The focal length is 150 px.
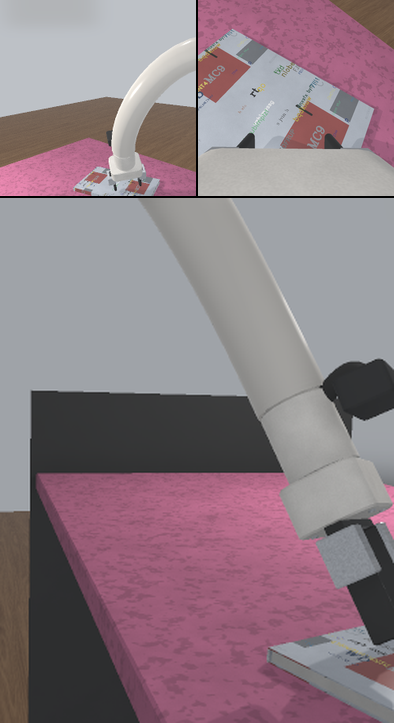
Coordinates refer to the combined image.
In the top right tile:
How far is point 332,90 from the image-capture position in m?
0.193

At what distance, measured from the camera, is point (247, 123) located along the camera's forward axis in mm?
155

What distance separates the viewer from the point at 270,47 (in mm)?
220

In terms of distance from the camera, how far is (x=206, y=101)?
156mm

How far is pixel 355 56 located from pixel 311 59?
7.3 centimetres

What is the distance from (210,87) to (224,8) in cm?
15.5

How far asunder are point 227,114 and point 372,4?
82.79 inches

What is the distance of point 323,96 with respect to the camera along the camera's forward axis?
187mm

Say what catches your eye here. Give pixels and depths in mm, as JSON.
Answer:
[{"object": "book", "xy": [255, 102], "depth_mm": 167}]

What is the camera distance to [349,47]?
0.822ft

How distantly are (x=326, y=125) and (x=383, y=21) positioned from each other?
6.168ft

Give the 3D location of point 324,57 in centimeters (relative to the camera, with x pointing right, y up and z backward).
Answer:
(4.2, 6.1, -23.1)

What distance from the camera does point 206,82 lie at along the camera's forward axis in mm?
166

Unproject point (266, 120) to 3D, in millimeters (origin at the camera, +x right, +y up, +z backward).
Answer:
(-31, -24, -160)

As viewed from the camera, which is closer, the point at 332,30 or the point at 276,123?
the point at 276,123

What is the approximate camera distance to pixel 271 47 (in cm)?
22.0
